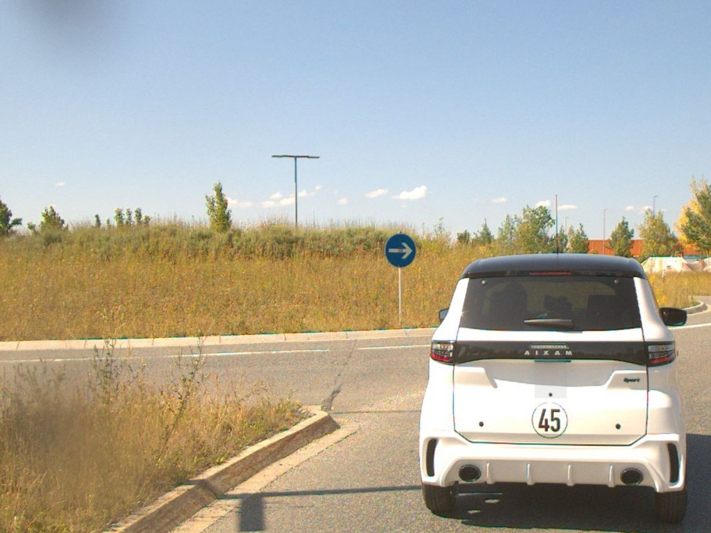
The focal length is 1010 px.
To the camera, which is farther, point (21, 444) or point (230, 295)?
point (230, 295)

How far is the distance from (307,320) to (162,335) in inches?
92.2

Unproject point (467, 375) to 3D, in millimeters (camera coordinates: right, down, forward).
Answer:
(604, 563, 5460)

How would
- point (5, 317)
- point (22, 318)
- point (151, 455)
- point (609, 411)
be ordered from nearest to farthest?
1. point (609, 411)
2. point (151, 455)
3. point (5, 317)
4. point (22, 318)

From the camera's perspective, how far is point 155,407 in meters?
7.71

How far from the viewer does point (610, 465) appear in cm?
525

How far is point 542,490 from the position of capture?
5604 mm

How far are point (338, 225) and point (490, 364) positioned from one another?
66.4 feet

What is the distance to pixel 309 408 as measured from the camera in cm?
950

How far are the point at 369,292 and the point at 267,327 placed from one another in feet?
11.3

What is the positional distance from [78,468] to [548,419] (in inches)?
102

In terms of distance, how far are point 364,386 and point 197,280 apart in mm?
10177

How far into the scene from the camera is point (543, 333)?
17.7 ft

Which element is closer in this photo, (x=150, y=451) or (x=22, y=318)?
(x=150, y=451)

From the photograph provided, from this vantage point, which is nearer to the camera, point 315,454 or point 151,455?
point 151,455

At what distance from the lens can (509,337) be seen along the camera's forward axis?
5422 millimetres

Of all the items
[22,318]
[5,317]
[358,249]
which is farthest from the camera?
[358,249]

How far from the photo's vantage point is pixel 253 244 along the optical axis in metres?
23.7

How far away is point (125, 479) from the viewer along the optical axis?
606 centimetres

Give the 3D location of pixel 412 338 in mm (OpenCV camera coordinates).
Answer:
(905, 1091, 16001)

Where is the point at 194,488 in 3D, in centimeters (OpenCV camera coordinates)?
(-97, 128, 620)

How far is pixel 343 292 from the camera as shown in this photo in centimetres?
2000

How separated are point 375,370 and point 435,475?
677cm
